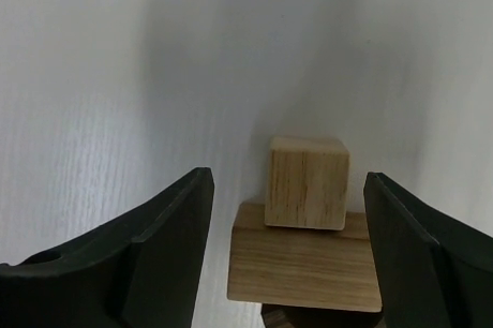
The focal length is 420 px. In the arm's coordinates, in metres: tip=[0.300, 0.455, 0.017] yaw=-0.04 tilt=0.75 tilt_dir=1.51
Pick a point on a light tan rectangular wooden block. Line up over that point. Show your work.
Light tan rectangular wooden block: pixel (310, 168)
Spot straight below the gripper: (284, 182)
Error right in the image ~ 0.009 m
Error up in the image ~ 0.005 m
Image right, in the arm's axes = (cos(yaw), sin(yaw)) = (cos(-0.04), sin(-0.04)) = (0.999, -0.040)
Image up, in the arm's axes = (-sin(yaw), cos(yaw)) = (0.040, 0.999)
Move = error right * image right + error up * image up = 0.009 * (0.999, -0.040) + 0.005 * (0.040, 0.999) = (0.009, 0.005) m
New position = tip + move = (0.300, 0.455) + (0.009, 0.005) = (0.309, 0.460) m
Length of the move = sqrt(0.009**2 + 0.005**2) = 0.010 m
Already lined up (within 0.02 m)? 0.010 < 0.02, so yes
